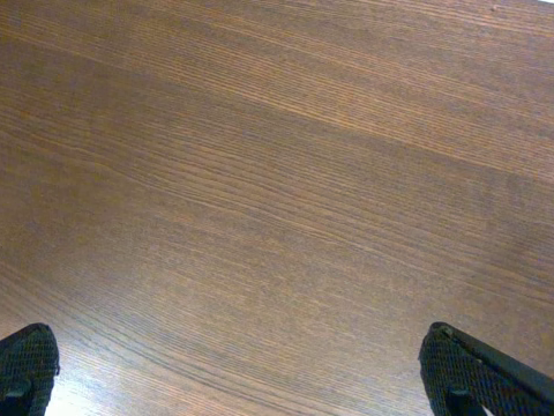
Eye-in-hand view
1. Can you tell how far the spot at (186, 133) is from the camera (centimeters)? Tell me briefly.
Roughly 35.5 cm from the viewpoint.
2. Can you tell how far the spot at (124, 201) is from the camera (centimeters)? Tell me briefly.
Roughly 35.6 cm from the viewpoint.
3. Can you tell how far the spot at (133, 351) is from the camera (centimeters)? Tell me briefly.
Roughly 35.2 cm from the viewpoint.
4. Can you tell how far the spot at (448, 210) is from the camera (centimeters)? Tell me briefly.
Roughly 34.3 cm from the viewpoint.
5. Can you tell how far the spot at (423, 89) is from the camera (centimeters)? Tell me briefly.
Roughly 34.6 cm from the viewpoint.
